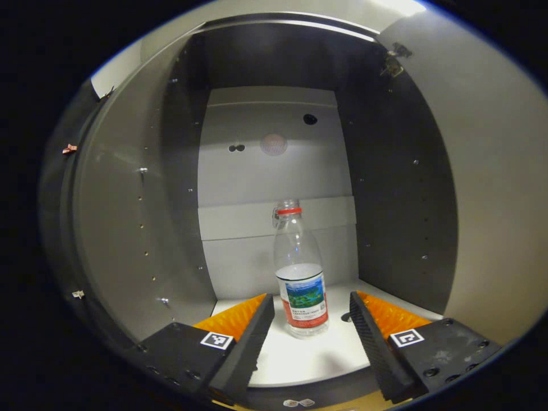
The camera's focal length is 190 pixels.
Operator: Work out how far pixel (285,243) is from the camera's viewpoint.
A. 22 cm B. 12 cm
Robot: A
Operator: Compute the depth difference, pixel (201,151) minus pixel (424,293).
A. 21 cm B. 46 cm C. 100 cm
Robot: A
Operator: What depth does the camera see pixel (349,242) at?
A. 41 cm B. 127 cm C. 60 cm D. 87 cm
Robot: A
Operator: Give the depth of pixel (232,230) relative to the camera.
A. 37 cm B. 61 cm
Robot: A
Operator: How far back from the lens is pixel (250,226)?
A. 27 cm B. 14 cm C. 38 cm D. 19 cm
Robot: C
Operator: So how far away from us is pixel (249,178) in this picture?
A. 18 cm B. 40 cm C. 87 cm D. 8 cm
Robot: B
